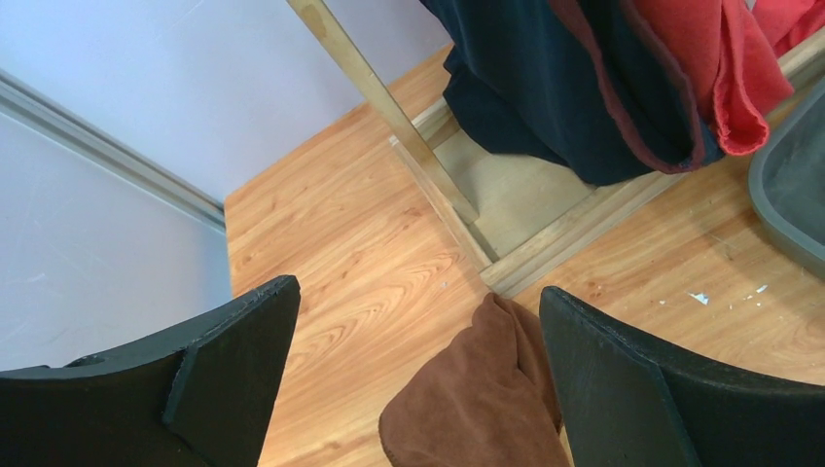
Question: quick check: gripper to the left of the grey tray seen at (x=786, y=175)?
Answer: yes

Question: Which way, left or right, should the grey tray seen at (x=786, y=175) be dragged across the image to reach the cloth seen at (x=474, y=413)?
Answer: left

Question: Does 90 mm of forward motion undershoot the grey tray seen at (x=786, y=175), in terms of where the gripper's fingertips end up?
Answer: yes

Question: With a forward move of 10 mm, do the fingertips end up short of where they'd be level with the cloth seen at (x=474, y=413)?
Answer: yes

